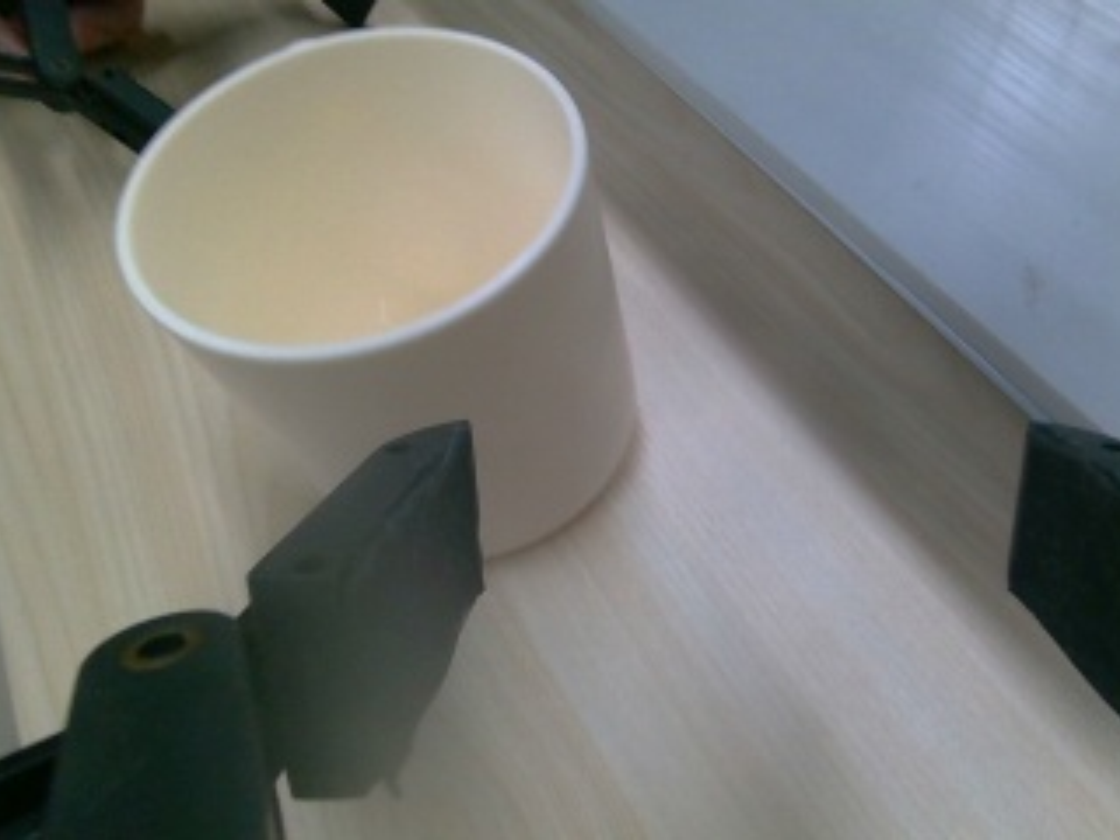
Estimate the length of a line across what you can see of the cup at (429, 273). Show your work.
True span ≈ 11.3 cm
Edge pixels: (232, 76), (618, 462)
Apparent span = sqrt((618 - 232)^2 + (462 - 76)^2) = 546 px
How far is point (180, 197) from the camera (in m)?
0.14
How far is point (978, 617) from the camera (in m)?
0.18
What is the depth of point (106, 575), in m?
0.19
